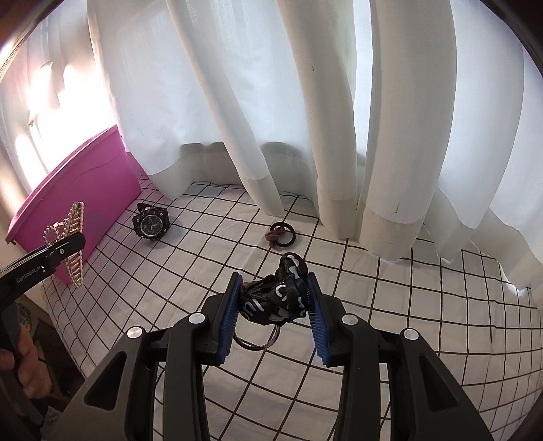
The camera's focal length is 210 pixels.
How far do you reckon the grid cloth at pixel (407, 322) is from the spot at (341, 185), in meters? about 0.170 meters
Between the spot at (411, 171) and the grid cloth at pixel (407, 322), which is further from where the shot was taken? the grid cloth at pixel (407, 322)
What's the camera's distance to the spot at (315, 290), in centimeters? about 9.8 centimeters
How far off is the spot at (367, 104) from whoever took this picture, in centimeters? about 19.1 centimeters
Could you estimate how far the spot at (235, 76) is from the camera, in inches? about 9.1 inches
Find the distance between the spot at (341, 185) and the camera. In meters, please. about 0.207 meters
